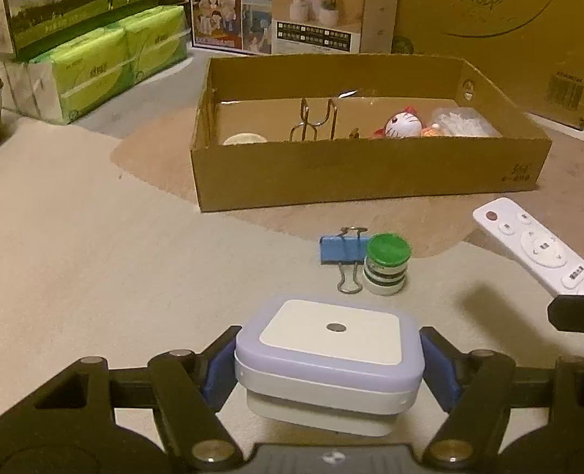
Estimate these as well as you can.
closer to viewer pixel <42, 56> vs pixel <374, 217>:
pixel <374, 217>
pixel <290, 284> distance to camera (cm):
29
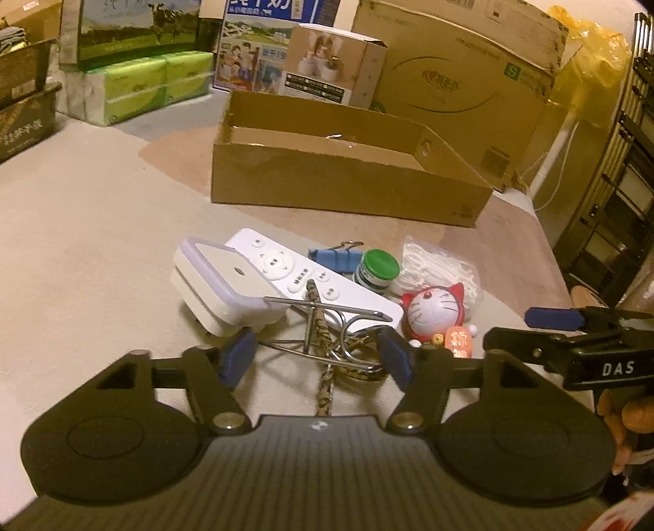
closer to viewer pixel <146, 200> vs pixel <439, 360>:
pixel <439, 360>
pixel <250, 284> distance to camera (cm):
18
